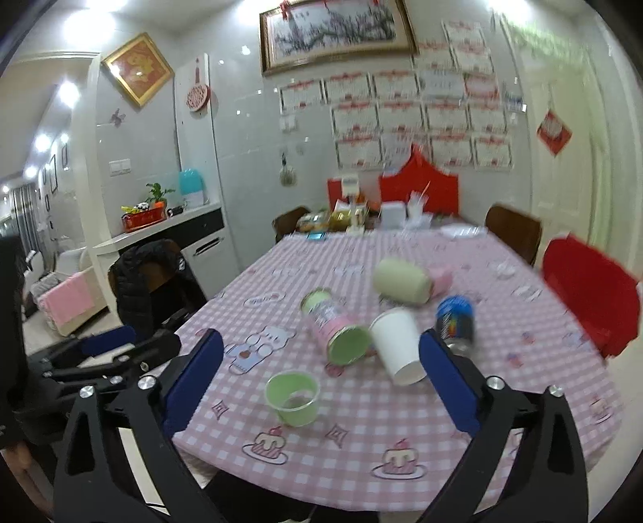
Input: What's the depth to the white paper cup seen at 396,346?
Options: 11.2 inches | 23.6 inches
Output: 11.2 inches
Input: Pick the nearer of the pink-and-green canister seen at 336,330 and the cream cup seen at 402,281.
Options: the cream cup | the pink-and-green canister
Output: the pink-and-green canister
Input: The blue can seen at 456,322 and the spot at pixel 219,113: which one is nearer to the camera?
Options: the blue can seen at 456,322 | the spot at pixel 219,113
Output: the blue can seen at 456,322
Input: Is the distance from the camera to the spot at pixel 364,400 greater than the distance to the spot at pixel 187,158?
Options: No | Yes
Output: No
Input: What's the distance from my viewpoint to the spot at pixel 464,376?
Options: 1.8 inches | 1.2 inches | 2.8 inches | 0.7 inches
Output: 2.8 inches
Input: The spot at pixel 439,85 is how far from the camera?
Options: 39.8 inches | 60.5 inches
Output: 39.8 inches
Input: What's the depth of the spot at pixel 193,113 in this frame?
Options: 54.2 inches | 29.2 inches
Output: 54.2 inches
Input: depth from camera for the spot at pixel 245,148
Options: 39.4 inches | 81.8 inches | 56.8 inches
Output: 56.8 inches
